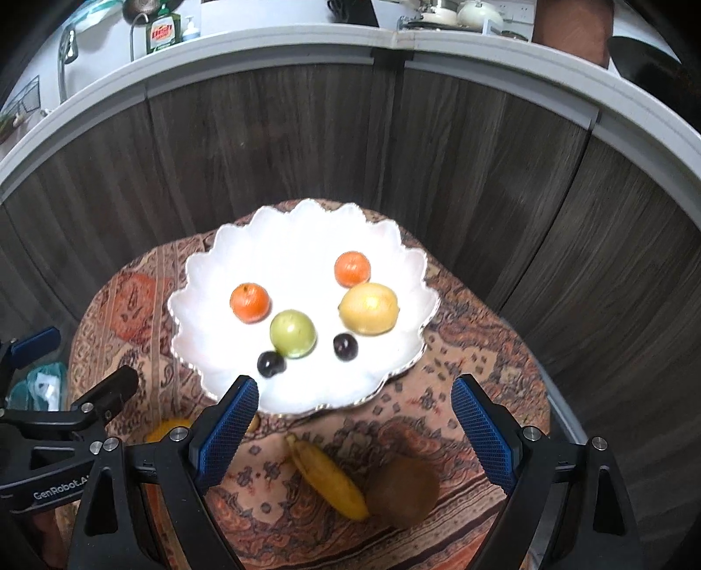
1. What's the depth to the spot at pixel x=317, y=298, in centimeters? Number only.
33.3
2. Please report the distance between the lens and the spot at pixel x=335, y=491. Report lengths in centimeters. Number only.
18.1
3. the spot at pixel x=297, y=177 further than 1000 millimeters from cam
no
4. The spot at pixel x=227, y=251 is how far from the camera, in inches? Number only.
12.5
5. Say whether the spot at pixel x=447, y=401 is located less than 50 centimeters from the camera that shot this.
yes
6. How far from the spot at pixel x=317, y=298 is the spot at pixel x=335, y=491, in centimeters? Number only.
22.1
